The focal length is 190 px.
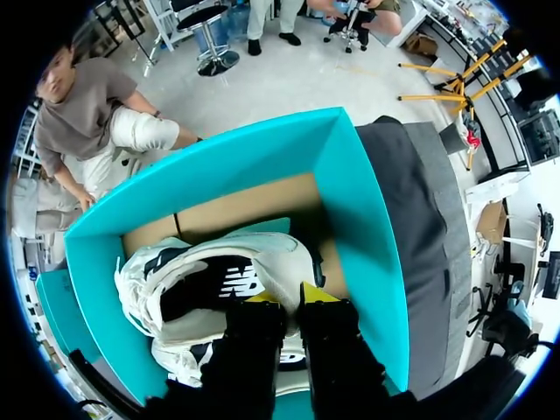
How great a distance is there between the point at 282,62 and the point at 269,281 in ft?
5.411

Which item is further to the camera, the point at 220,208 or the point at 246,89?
the point at 246,89

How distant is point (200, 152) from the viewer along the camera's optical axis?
0.110 m

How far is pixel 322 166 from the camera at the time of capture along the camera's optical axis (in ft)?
0.665

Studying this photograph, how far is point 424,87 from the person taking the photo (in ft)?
3.956

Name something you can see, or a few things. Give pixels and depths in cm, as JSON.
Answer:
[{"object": "shoebox", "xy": [367, 227], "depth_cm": 13.8}, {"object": "shoe", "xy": [220, 267], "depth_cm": 13.7}]

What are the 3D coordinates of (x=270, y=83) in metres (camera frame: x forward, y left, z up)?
(1.095, 0.171, 0.972)

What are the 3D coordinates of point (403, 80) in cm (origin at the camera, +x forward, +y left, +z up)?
(119.0, -107.7, 132.8)

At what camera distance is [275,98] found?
108.5 centimetres

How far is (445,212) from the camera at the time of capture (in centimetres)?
26.9

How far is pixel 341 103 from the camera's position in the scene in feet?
3.650

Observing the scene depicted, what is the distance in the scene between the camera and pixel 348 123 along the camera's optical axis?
0.113m

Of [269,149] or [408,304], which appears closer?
[269,149]

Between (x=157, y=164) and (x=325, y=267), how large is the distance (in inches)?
8.92

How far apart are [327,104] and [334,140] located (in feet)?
3.976

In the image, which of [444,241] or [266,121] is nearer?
[266,121]

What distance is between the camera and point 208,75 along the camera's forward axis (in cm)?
107.7

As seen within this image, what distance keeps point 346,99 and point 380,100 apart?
307mm
